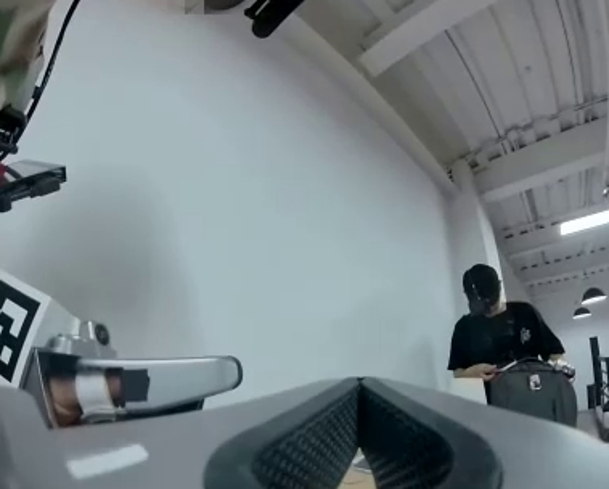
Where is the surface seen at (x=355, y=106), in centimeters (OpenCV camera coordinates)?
(27.3, -81.4, 131.4)

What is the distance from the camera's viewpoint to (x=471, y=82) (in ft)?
4.425

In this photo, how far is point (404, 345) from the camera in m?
0.984

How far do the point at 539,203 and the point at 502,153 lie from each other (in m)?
1.216

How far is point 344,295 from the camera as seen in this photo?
85.2 cm

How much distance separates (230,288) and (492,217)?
137.34 inches

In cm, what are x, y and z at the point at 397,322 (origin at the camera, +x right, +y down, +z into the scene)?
(41.2, 35.3, 100.0)

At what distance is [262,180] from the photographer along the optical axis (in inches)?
30.56

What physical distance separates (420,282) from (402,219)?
37.1cm

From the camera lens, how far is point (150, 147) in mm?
586

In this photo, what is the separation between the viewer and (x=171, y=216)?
22.82 inches

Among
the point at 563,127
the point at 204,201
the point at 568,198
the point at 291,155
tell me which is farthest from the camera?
the point at 568,198

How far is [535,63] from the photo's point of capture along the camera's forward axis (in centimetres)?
101.1

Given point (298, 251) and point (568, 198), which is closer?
point (298, 251)

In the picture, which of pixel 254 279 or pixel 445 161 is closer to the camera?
pixel 254 279

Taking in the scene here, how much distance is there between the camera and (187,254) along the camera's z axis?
1.898ft

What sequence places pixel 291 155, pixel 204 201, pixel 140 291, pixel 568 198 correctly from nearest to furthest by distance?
pixel 140 291, pixel 204 201, pixel 291 155, pixel 568 198

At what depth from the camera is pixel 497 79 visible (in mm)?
1247

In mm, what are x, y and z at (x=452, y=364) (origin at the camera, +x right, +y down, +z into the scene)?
(734, 616, 996)

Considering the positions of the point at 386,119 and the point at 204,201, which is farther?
the point at 386,119

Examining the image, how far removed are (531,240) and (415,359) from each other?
11.496 feet

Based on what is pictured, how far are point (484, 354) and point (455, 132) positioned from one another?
6.051 ft

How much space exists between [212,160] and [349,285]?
0.613 meters
